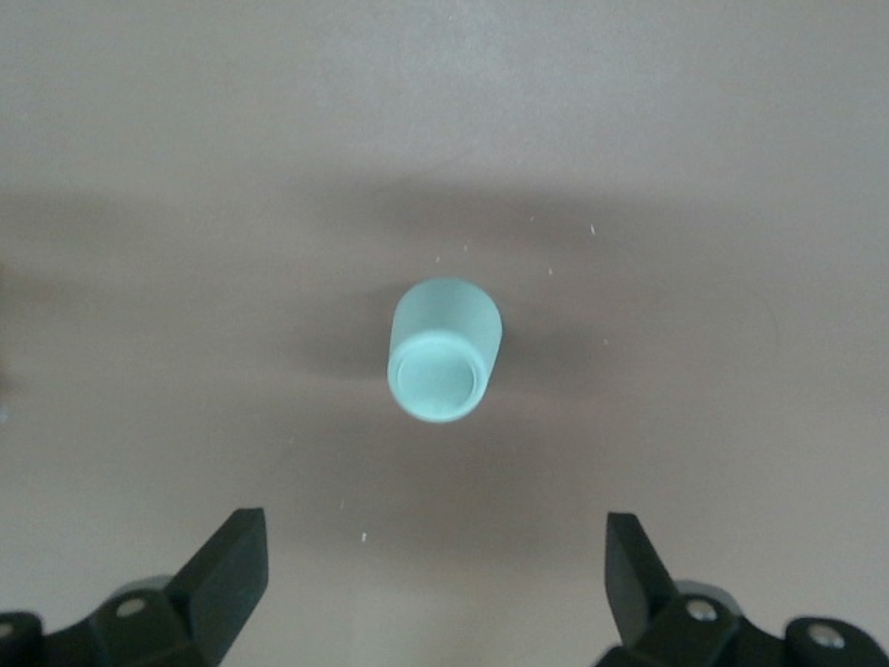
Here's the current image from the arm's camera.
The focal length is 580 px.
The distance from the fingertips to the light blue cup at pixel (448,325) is 6.9 inches.
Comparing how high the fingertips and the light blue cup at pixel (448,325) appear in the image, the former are lower.
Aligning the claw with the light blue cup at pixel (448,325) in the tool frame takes 0.2 inches left and 1.4 inches up.
